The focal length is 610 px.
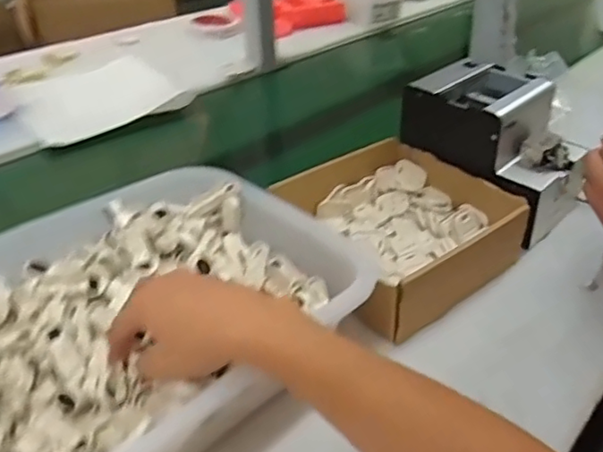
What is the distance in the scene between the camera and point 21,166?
1.11 meters

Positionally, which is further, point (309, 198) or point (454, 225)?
point (309, 198)

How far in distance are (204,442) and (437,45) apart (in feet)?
3.73

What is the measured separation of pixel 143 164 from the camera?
3.799 feet

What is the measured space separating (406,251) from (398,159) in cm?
12.7

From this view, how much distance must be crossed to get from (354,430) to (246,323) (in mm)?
93

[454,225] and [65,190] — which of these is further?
[65,190]

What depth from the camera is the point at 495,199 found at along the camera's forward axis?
60.4 cm

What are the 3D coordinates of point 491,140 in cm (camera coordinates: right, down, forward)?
(19.5, -8.7, 59.7)

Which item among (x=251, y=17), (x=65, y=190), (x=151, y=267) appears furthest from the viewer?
(x=65, y=190)

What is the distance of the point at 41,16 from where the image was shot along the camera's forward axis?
2.53m

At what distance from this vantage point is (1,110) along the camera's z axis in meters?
0.87

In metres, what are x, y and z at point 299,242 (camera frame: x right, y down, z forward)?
(0.001, 0.014, 0.548)

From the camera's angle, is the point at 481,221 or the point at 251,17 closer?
the point at 481,221

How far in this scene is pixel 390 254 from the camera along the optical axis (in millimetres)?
612

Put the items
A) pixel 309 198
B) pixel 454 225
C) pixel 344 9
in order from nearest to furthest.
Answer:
pixel 454 225
pixel 309 198
pixel 344 9

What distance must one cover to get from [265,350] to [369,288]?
0.480 feet

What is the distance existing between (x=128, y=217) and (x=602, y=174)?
1.366ft

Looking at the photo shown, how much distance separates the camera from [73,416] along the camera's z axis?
45.7 centimetres

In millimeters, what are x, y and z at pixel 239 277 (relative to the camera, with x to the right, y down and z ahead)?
(-51, 46, 549)

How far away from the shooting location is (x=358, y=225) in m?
0.66

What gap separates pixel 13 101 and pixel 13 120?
0.04 metres

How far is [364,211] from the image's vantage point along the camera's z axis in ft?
2.24
